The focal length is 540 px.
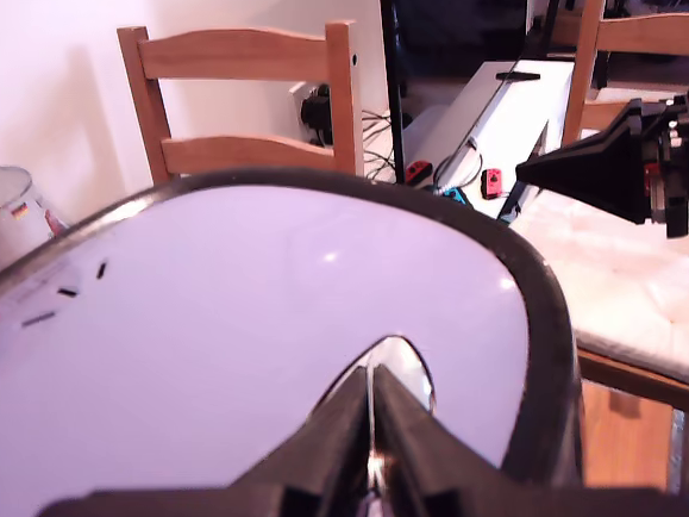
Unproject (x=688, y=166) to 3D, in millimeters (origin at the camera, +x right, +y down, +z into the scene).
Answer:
(208, -56, 326)

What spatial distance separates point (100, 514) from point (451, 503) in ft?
0.122

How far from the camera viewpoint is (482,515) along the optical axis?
54mm

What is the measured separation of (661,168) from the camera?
0.330 metres

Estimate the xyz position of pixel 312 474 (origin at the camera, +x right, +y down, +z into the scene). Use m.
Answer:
(-0.005, 0.033, 0.083)

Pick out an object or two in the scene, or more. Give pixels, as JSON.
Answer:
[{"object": "shiny metal button", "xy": [406, 366]}]

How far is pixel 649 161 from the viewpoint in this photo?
33.4 centimetres

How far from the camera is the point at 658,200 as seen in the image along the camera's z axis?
33.3 centimetres

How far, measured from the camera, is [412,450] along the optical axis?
0.089 meters

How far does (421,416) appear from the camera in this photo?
10.2 centimetres

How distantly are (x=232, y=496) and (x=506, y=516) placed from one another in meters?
0.028

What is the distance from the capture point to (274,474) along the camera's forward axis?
0.273 feet

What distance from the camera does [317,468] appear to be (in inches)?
3.33
